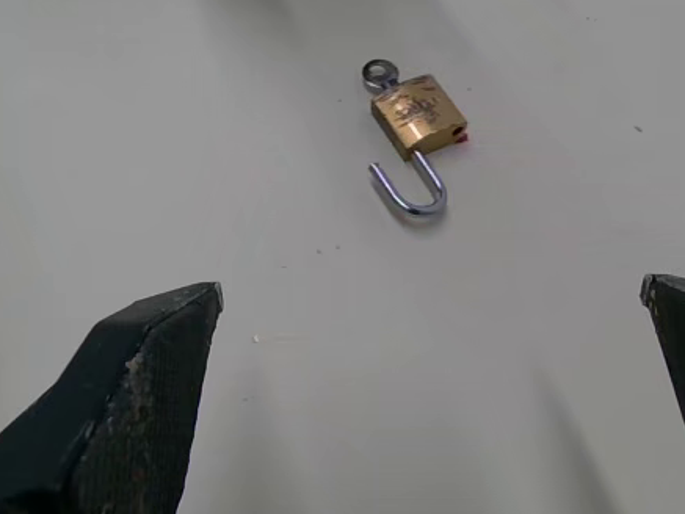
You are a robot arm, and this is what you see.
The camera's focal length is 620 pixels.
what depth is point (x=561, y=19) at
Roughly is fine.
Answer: roughly 24 centimeters
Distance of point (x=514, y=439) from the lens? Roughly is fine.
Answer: roughly 16 centimeters
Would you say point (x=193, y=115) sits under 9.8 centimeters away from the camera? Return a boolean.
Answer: false
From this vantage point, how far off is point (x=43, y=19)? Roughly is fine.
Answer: roughly 21 centimeters
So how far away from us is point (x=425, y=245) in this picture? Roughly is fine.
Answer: roughly 19 centimeters
